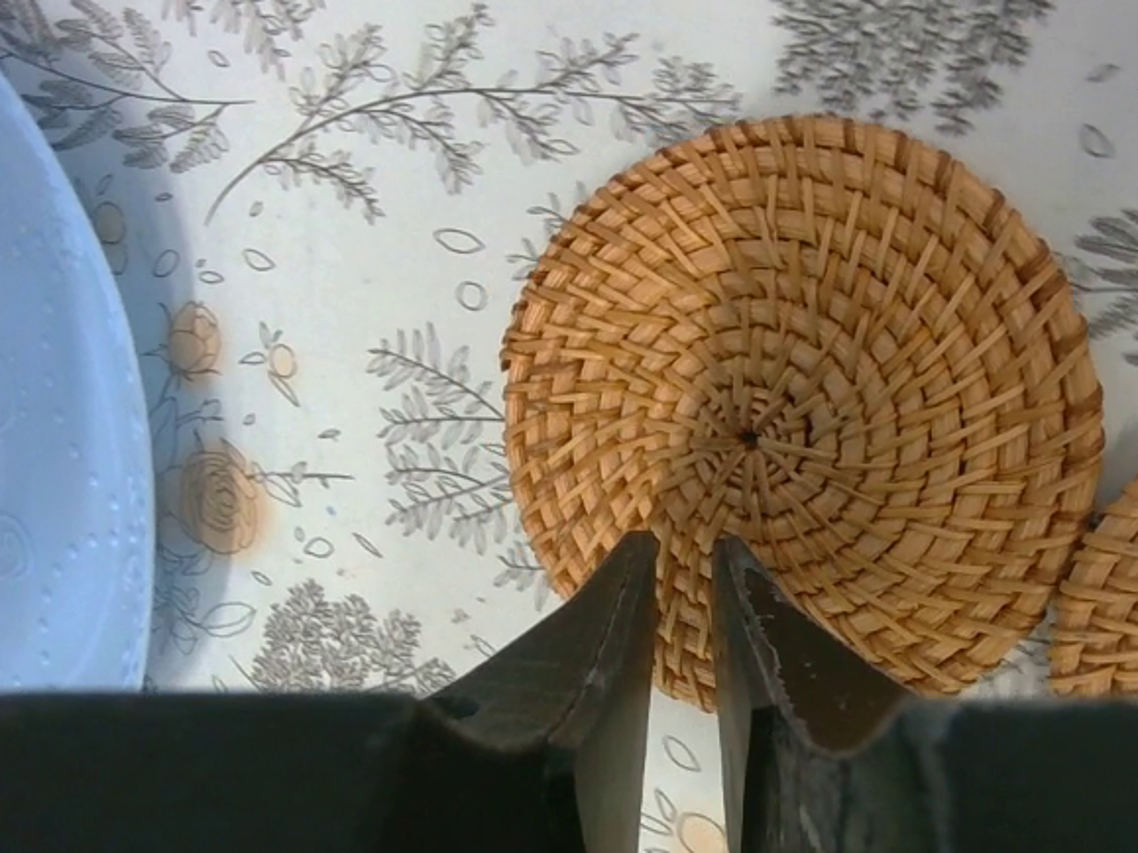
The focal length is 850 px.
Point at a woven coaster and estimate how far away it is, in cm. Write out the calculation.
Location: (804, 380)
Endpoints: (508, 430), (1098, 388)
Apparent span = √((1098 − 508)² + (430 − 388)²) = 591 px
Actual span ≈ 10.3 cm
Depth = focal length × actual span / apparent span = 850 × 10.3 / 591 = 14.8 cm
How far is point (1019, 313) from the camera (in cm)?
12.7
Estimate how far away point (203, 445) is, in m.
0.208
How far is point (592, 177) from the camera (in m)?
0.157
